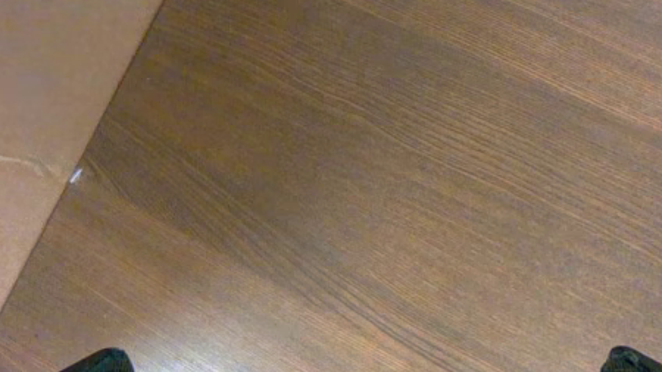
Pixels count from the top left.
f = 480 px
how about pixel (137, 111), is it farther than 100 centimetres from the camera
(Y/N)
N
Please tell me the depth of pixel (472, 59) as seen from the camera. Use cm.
I'd say 44.4 centimetres.
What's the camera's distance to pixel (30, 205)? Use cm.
Close to 52.3 centimetres.
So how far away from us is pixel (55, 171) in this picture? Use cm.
The camera is 52.7 centimetres from pixel (55, 171).
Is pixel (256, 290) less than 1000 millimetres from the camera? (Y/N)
Y
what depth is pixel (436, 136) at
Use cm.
It's 44.1 centimetres away.
